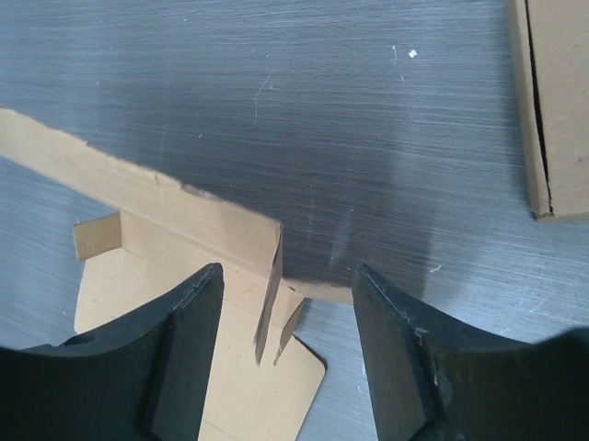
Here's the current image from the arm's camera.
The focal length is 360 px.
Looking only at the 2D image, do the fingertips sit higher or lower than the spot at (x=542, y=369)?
In the 2D image, the fingertips appear higher than the spot at (x=542, y=369).
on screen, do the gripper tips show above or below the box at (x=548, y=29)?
In the photo, the gripper tips are below the box at (x=548, y=29).
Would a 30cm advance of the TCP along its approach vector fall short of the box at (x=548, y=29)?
nope
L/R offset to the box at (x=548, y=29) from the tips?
Close to 7.3in to the right.
